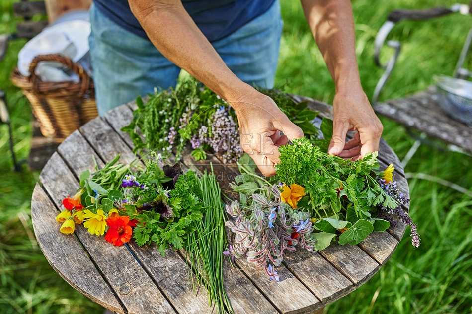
Prompt: is the camera less than 2000 mm away from the bundle of herbs seen at (200,120)
(yes/no)
Response: yes

Prompt: Along the viewing direction, how far away is the point at (135,38), in mm? Just the number.
Response: 1076

Prompt: Compute the depth of the wicker basket in camera coordinates. [mm] Just the number.
Response: 1417

